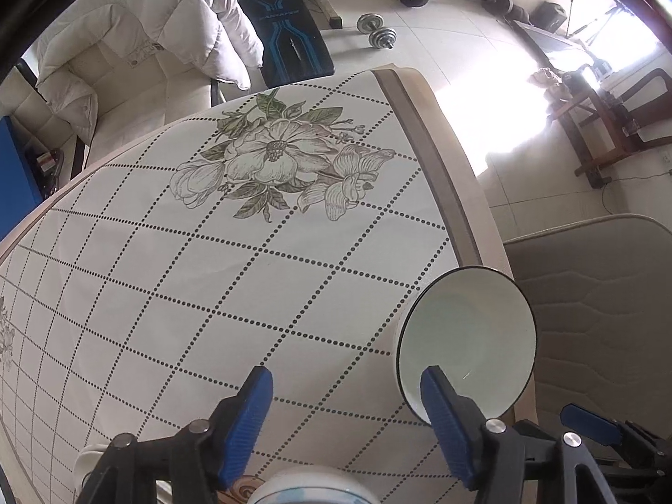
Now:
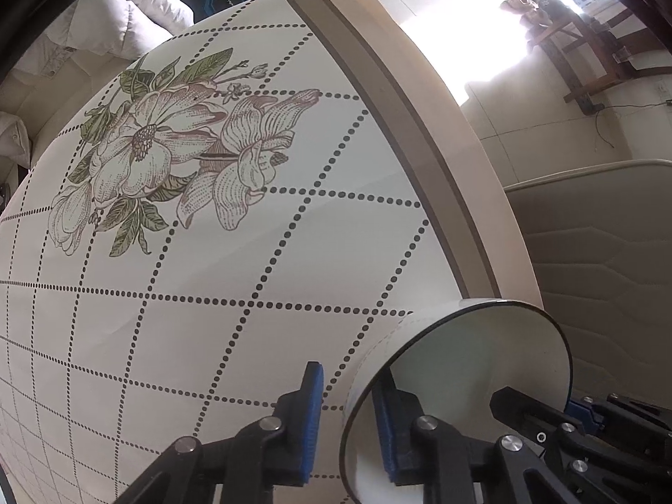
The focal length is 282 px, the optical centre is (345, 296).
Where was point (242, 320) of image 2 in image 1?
[329, 277]
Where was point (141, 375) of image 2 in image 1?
[231, 308]
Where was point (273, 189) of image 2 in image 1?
[362, 203]
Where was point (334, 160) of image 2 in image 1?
[399, 194]
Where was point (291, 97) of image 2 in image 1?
[378, 151]
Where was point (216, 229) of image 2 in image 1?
[323, 218]
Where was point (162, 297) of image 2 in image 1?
[273, 252]
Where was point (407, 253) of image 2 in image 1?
[435, 255]
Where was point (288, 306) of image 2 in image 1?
[361, 274]
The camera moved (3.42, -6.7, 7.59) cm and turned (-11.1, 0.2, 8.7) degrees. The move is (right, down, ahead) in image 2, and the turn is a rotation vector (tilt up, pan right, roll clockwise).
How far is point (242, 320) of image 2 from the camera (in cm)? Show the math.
Same point in image 1: (329, 277)
Lens distortion: small
Corrected for the turn = (329, 277) rotated by (11.1, -0.2, -8.7) degrees = (320, 224)
Parallax in y = 224 - 320 = -96 px
Pixels from centre = 224 - 296 = -72 px
Depth = (focal length × move down - pixels from centre × move ahead) / parallax = (282 × (-6.7) - (-72) × 7.59) / (-96) = (-1889.4 - (-546.48)) / (-96) = -1342.92 / (-96) = 14.0 cm
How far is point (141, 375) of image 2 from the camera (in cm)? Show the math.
Same point in image 1: (231, 308)
Lens distortion: too large to triangulate
Estimated depth ≈ 13.5 cm
